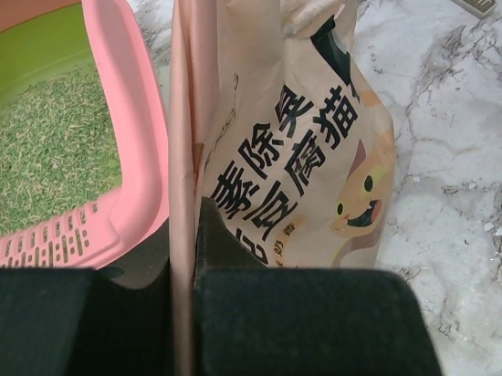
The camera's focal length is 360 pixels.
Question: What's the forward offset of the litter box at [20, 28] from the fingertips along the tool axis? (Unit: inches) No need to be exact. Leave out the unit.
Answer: 14

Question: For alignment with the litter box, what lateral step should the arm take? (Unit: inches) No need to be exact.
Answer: left: 9

